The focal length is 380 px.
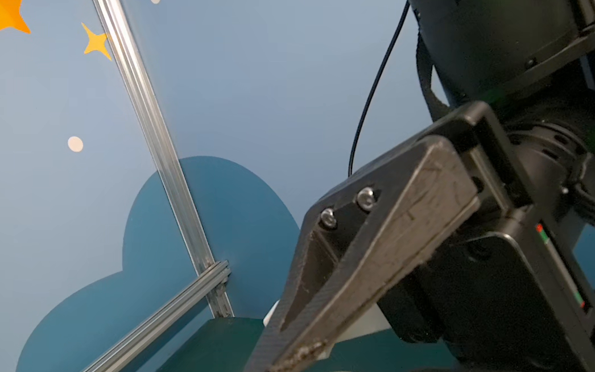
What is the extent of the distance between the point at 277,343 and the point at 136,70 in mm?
671

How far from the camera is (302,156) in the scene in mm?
608

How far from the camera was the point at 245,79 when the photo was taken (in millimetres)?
612

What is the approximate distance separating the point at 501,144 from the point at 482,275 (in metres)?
0.039

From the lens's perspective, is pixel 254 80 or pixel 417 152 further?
pixel 254 80

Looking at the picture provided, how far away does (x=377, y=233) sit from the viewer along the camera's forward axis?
107 mm

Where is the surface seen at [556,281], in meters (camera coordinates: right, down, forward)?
(0.077, 0.027, 0.116)

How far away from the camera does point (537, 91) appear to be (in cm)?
17.3

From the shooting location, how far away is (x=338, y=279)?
0.105 meters

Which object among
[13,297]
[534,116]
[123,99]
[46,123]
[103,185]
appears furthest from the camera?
[123,99]

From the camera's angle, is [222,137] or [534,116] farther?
[222,137]

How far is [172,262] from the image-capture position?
0.712m

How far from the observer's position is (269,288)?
0.722 meters

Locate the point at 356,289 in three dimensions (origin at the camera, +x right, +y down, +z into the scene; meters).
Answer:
(0.016, 0.027, 0.101)

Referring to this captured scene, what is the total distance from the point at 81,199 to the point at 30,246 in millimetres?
97

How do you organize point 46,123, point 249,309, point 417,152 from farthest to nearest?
point 249,309, point 46,123, point 417,152

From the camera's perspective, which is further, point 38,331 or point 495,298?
point 38,331

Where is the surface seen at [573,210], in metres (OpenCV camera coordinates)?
(0.101, 0.009, 0.146)

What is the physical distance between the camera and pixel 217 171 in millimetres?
692

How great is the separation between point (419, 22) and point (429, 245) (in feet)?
0.375

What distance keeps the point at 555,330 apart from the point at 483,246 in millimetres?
31

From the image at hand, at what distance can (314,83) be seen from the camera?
56.7 cm

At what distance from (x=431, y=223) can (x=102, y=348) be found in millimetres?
635
